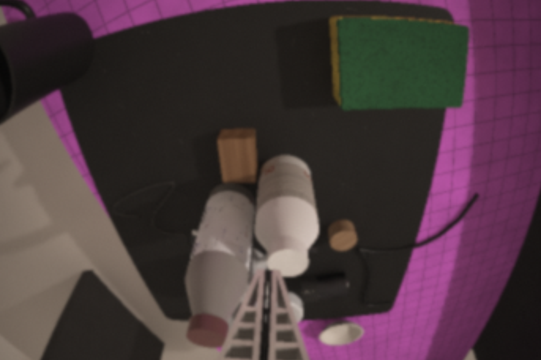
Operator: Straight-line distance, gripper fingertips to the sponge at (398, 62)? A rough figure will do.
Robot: 19 cm
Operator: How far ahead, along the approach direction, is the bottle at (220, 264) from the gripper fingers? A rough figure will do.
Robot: 7 cm
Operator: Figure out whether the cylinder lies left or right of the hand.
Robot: right
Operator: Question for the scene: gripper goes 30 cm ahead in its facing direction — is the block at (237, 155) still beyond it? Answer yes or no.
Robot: no
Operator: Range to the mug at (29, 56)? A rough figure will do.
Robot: 15 cm
